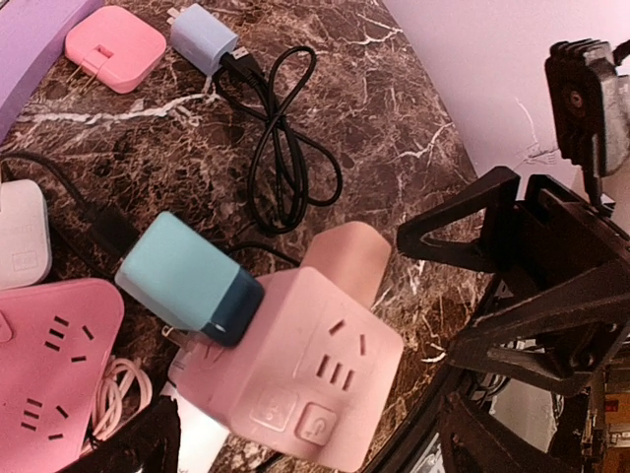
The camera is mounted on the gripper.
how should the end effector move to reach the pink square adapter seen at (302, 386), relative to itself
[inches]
0.1 left; 0.2 up; 0.3 forward
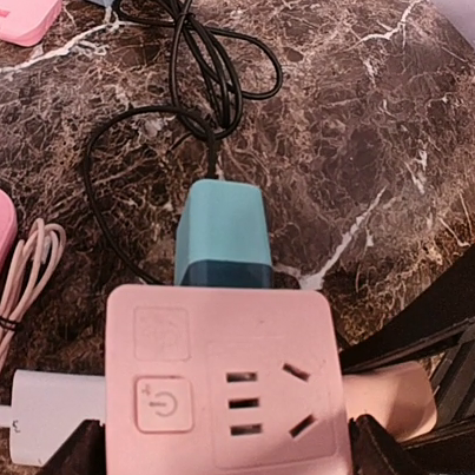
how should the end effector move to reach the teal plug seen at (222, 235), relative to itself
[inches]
0.1 left; 1.4 up; 1.8 forward
